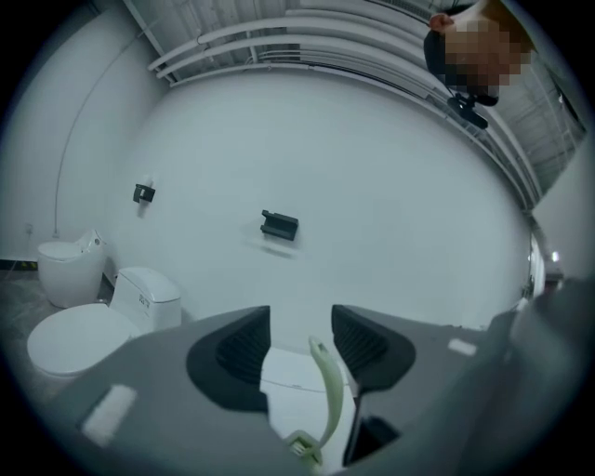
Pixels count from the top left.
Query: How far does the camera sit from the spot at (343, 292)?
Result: 66.8 centimeters.
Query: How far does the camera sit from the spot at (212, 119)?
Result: 81.1 centimeters.
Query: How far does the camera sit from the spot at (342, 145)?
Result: 75.0 centimeters.
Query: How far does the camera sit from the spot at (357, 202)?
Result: 71.3 centimeters.
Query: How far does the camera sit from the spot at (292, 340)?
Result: 64.5 centimeters.
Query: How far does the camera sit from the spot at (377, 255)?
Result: 68.1 centimeters.
